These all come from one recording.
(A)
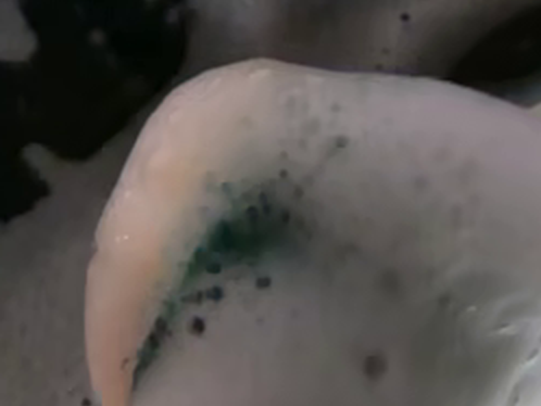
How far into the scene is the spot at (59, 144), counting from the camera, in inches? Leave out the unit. 4.1
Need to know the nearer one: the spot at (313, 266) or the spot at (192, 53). spot at (313, 266)
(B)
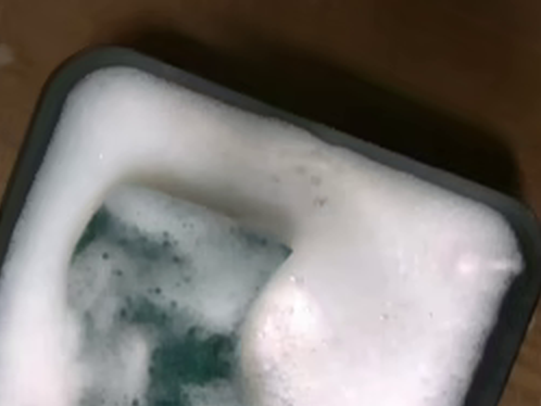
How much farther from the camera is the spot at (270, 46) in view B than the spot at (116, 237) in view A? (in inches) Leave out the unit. 7.6
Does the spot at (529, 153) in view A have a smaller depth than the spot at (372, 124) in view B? yep
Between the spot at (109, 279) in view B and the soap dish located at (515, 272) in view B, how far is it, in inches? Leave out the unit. 5.9
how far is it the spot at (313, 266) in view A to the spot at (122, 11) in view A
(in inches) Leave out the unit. 1.9
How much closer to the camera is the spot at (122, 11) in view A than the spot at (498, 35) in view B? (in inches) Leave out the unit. 7.4
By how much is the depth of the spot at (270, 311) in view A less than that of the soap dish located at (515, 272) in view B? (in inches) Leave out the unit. 7.0
